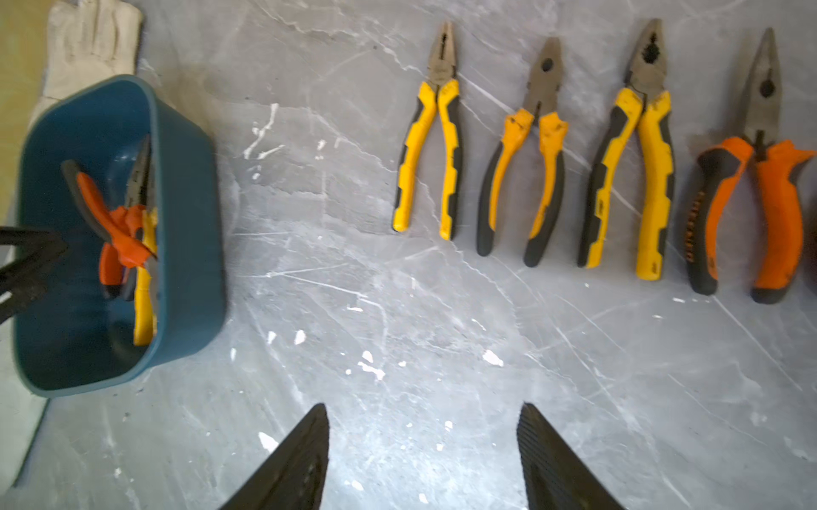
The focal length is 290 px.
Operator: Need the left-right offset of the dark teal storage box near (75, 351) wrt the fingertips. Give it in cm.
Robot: Laterally, the dark teal storage box near (75, 351) lies away from the gripper tips by 31 centimeters to the left.
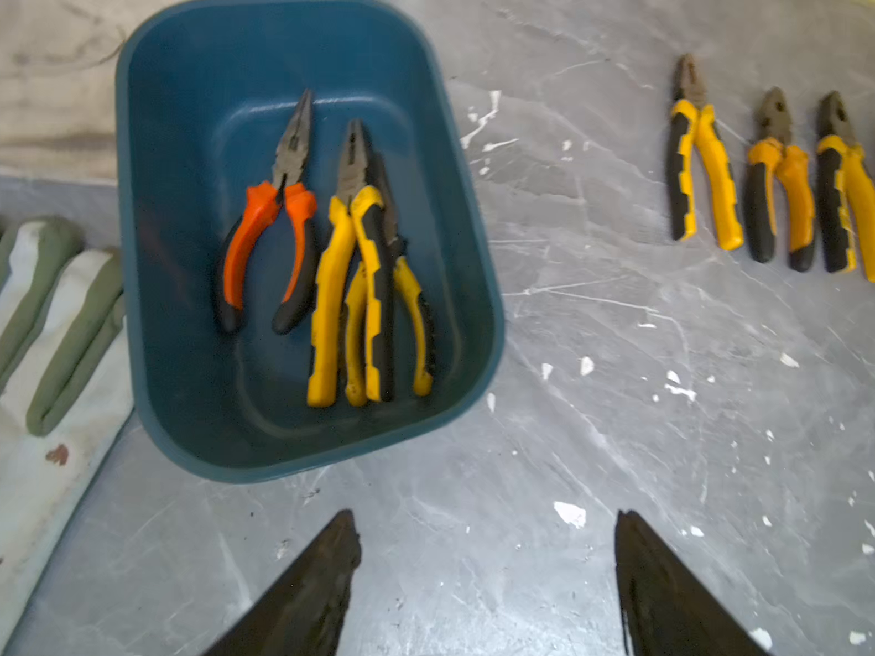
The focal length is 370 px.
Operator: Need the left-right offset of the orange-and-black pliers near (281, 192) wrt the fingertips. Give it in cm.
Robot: Laterally, the orange-and-black pliers near (281, 192) lies away from the gripper tips by 13 centimeters to the left.
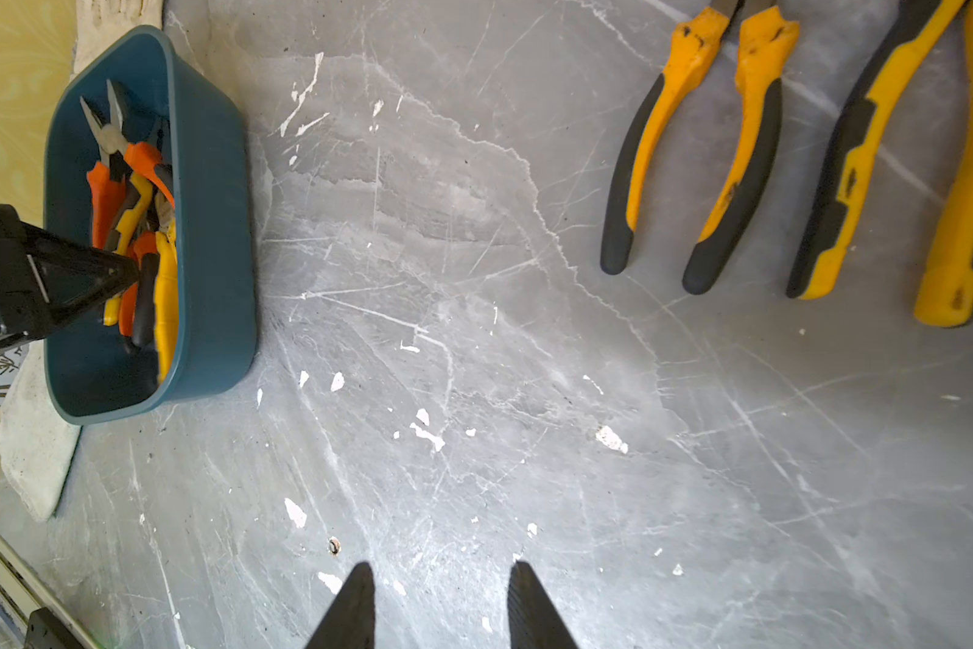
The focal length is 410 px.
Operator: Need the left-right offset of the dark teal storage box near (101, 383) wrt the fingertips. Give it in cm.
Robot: Laterally, the dark teal storage box near (101, 383) lies away from the gripper tips by 24 centimeters to the left.
